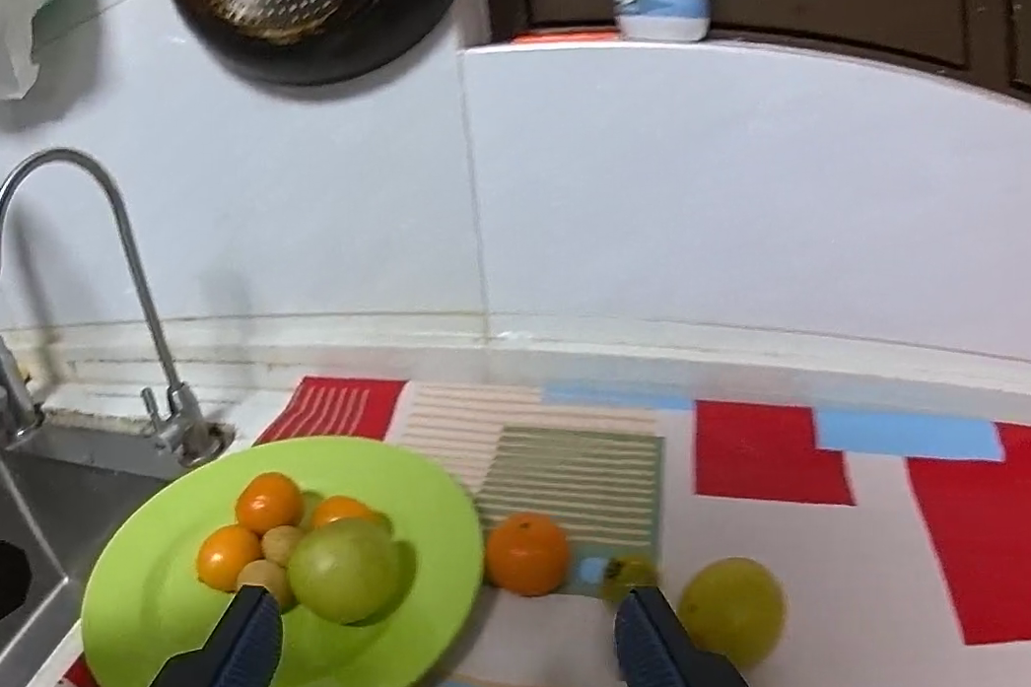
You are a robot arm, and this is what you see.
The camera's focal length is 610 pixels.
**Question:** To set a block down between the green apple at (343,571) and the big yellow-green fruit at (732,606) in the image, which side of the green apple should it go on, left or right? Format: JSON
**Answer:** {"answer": "right"}

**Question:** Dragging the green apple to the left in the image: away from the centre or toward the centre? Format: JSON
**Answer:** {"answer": "away from the centre"}

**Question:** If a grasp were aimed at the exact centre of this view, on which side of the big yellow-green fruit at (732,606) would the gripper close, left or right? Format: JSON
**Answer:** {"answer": "left"}

